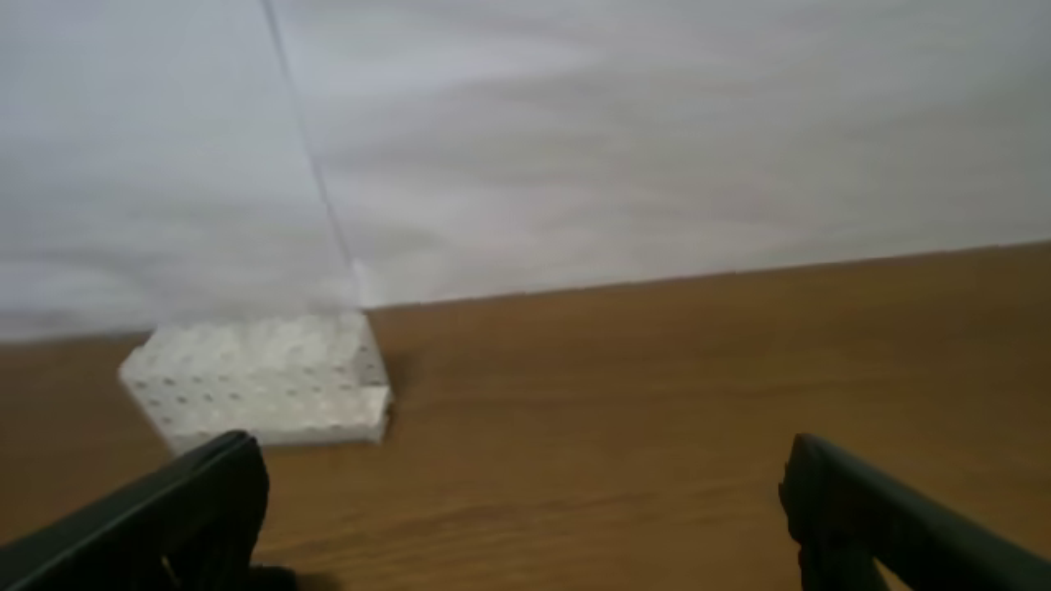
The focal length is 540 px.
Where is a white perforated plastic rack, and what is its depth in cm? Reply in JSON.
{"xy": [279, 378], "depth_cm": 40.6}
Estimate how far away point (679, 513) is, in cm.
35.2
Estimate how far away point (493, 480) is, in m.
0.392
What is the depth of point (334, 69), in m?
0.464
